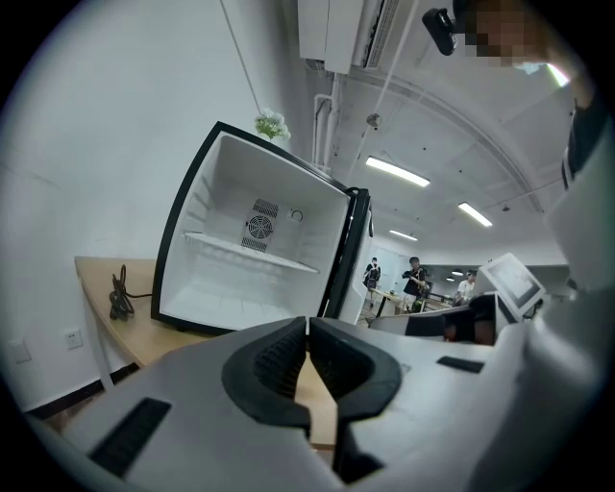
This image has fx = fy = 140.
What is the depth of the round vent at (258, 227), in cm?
48.4
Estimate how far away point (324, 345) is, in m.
0.08
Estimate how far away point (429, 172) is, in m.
2.94
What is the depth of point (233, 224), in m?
0.46
